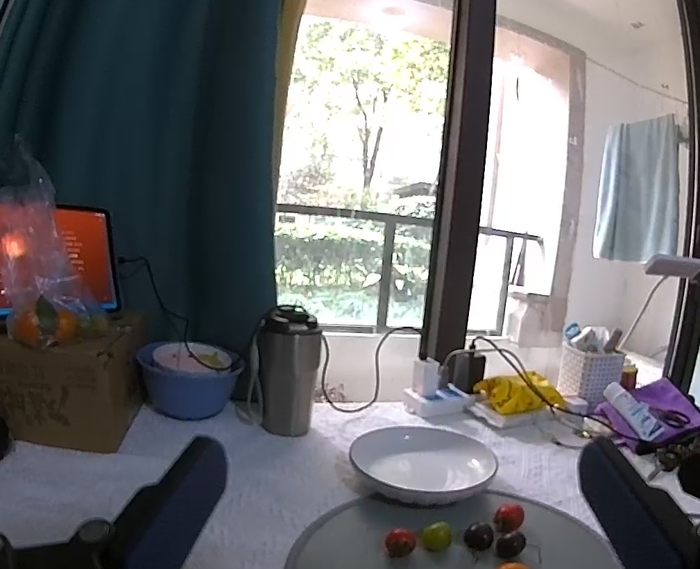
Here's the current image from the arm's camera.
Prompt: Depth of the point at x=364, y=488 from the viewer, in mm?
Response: 446

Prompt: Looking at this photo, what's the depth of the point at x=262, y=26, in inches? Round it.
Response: 20

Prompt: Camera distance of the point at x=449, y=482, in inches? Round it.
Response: 18

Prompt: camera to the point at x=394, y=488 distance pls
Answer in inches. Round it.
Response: 15

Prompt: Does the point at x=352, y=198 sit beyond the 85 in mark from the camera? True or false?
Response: False.

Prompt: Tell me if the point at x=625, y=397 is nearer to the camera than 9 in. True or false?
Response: False.

